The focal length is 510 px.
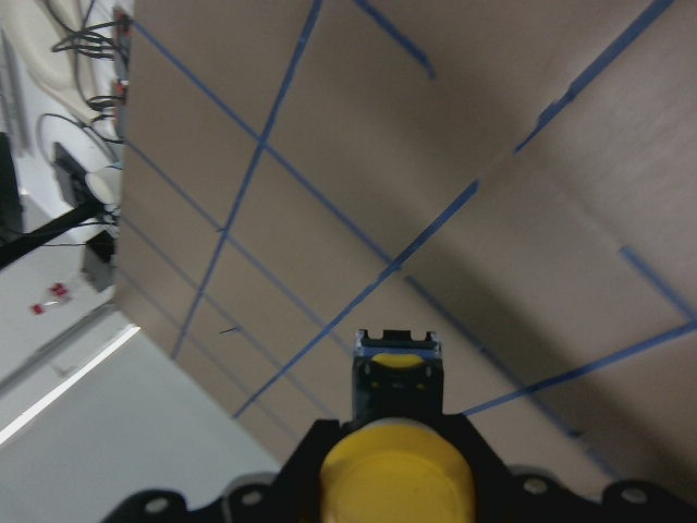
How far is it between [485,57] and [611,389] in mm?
403

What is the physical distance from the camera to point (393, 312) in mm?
731

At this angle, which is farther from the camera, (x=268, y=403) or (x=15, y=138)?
(x=15, y=138)

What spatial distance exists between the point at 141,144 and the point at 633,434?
0.836 m

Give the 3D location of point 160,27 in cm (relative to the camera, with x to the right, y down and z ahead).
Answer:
(-24.6, -30.2, 65.4)

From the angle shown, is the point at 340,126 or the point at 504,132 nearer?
the point at 504,132

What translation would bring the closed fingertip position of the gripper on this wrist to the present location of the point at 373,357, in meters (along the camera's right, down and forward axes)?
(-0.004, -0.026, 0.008)

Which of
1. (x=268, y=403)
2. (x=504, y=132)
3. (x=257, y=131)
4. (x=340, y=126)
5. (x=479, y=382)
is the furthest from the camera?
(x=268, y=403)

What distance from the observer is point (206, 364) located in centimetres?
130.0

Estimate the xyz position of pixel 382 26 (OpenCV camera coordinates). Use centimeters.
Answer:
(3.0, -22.2, 48.0)

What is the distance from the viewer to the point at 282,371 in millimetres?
1069

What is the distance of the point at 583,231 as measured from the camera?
0.489 m

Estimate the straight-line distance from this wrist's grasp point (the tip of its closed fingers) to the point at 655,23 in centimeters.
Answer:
36.7

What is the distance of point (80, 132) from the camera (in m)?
1.108

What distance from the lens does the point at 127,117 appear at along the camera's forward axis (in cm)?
81.9

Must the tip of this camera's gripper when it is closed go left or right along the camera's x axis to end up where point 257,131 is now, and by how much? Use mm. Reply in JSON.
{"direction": "left", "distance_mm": 134}

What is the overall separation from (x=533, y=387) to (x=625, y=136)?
361 mm

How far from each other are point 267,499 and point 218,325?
3.429ft

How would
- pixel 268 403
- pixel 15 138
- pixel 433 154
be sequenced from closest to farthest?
pixel 433 154 < pixel 268 403 < pixel 15 138

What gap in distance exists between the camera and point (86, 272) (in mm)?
1432

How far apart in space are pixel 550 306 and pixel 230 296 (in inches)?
24.85

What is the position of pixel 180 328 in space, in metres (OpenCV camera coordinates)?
(-0.423, 0.166, 1.257)

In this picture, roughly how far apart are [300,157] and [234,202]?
18.9 cm

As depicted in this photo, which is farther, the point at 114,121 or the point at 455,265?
the point at 114,121

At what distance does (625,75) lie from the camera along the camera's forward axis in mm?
390

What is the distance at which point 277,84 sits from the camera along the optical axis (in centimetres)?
59.8

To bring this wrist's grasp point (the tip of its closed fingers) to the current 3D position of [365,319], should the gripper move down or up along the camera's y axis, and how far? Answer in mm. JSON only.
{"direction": "down", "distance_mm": 32}
